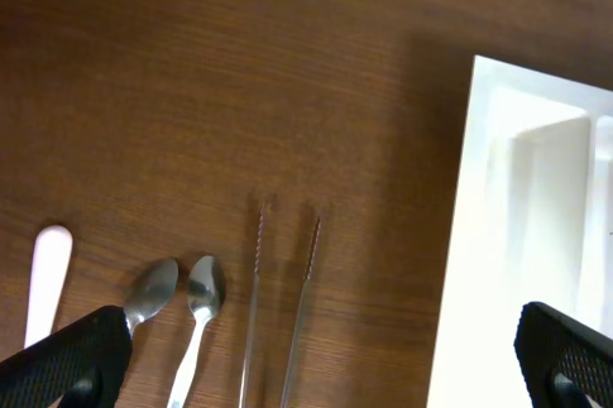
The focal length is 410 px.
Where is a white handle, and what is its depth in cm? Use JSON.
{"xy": [53, 241], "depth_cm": 27.1}
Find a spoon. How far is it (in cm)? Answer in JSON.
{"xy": [205, 286], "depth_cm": 27.6}
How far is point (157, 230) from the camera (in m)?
0.28
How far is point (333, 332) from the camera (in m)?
0.28
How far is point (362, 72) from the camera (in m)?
0.33
